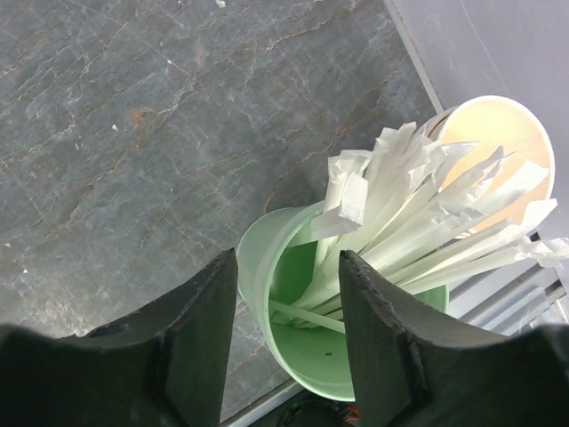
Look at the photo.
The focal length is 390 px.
Looking at this photo, is the lidless white cup seen at 494,133 or the point at 502,37 farther from where the picture was taken? Answer in JSON. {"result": "point at 502,37"}
Looking at this photo, is the point at 97,79 or the mint-green cup seen at 308,356 farther from where the picture was taken? Answer in JSON. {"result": "point at 97,79"}
What depth does the camera see the point at 28,315 at, in millimetres? A rough figure will do. Answer in JSON. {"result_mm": 304}
Where along the depth axis is the point at 213,17, counting from the camera, in millimetres? A rough figure will do. Answer in JSON. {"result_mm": 340}
Can you tell how far the point at 560,63 is from the camera, in millimetres? A rough figure will do. Answer in JSON. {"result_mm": 297}
